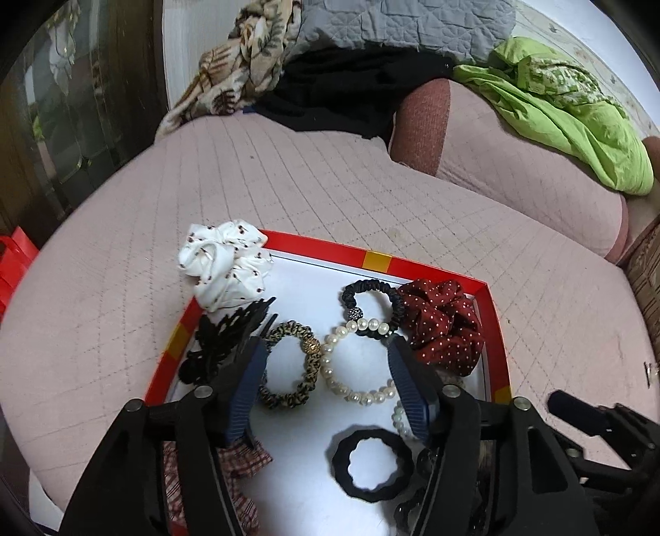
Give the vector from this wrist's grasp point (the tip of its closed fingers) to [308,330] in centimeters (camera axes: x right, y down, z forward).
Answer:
(-1.5, 0.7, 6.2)

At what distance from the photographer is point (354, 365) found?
18.6 centimetres

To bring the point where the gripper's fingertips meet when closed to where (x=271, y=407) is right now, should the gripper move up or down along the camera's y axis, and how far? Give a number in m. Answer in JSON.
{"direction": "down", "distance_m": 0.056}

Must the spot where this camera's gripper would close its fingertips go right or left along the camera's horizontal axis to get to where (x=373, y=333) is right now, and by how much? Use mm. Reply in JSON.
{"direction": "right", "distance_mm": 37}

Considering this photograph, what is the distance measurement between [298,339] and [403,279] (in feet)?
0.39

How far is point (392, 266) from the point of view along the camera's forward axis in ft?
0.78

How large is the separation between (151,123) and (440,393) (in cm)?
109.5

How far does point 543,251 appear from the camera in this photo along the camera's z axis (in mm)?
336

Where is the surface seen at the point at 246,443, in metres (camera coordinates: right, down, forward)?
(-0.050, 0.103, 0.124)

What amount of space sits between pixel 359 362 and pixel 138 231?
30.8cm

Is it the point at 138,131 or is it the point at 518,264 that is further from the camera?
the point at 138,131

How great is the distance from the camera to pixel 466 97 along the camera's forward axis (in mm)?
379

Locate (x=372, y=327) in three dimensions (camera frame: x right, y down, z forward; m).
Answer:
(0.035, 0.041, 0.195)

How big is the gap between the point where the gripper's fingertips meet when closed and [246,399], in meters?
0.06

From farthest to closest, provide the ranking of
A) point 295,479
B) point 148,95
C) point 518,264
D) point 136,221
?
point 148,95, point 518,264, point 136,221, point 295,479

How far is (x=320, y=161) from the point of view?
39.3 centimetres

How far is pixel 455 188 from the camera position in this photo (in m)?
0.43

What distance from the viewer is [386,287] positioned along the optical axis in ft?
0.72

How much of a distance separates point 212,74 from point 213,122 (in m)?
0.14

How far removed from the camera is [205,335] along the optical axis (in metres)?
0.15

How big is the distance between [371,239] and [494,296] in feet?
0.55

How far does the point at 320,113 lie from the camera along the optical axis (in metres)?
0.47

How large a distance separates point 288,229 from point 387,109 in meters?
0.40

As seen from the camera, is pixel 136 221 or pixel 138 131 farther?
pixel 138 131

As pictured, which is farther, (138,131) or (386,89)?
(138,131)

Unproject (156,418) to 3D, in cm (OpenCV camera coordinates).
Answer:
(-5.8, 4.8, 6.1)

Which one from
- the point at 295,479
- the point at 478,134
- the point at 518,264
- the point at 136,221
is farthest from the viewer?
the point at 478,134
